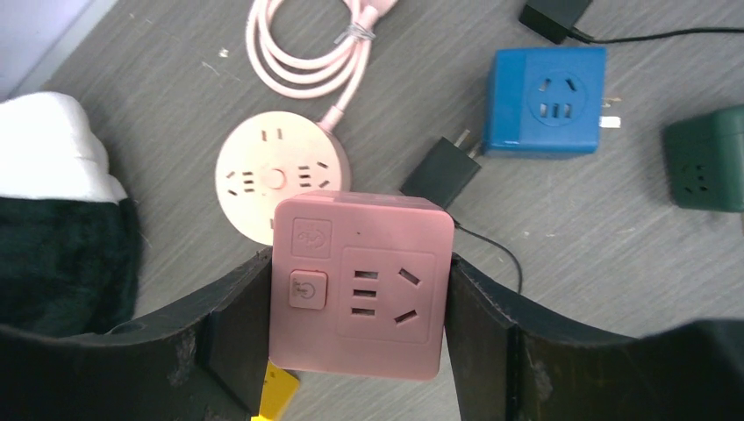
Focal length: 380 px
To line up with the gripper, the blue plug seen at x=546, y=81 must be moved to the left in this image.
In image terms, the vertical direction the pink square plastic plug block seen at x=360, y=265 must move to reach the blue plug seen at x=546, y=81 is up.
In the image, the blue plug seen at x=546, y=81 is, relative to the pink square plastic plug block seen at x=360, y=265, on the right.
the pink square plastic plug block seen at x=360, y=265 is the destination; in depth from the camera, the blue plug seen at x=546, y=81 goes closer
